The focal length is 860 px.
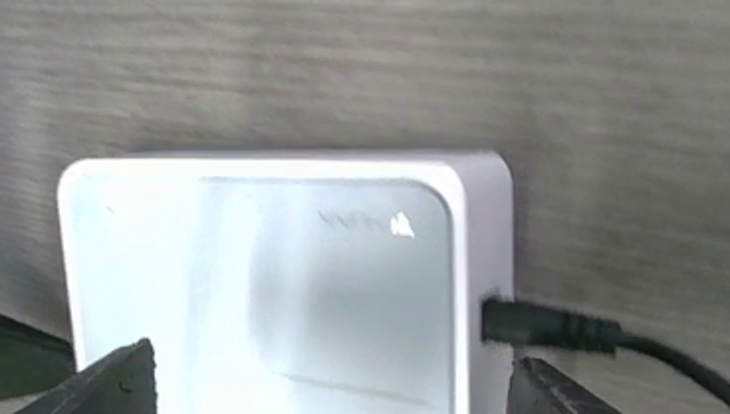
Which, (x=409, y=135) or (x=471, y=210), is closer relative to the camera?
(x=471, y=210)

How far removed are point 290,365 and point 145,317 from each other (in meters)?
0.04

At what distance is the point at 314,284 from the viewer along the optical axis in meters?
0.16

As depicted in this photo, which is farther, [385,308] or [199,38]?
[199,38]

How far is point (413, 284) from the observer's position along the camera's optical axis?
15.3 centimetres

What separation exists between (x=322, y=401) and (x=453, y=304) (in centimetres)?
3.6

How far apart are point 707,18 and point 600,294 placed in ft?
0.17

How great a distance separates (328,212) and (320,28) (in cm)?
4.4

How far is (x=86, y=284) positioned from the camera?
19.8 centimetres

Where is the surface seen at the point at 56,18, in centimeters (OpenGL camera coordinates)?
(-8.0, 4.8, -22.2)

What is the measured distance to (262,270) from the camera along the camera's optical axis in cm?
17.0

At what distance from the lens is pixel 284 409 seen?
172 mm

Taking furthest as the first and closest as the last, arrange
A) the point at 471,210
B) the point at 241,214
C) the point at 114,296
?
1. the point at 114,296
2. the point at 241,214
3. the point at 471,210

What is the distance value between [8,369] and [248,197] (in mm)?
100

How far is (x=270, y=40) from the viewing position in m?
0.19

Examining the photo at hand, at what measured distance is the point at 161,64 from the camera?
0.677 feet

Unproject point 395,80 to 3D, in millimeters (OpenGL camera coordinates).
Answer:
(6, 25, -175)

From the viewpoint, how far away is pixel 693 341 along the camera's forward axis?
0.498 feet

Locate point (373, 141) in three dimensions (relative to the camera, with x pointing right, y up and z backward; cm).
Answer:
(0.2, 1.3, -18.0)

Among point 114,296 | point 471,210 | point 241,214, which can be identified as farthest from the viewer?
point 114,296

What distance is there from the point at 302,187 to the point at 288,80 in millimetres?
35

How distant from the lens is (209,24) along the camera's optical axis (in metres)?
0.20
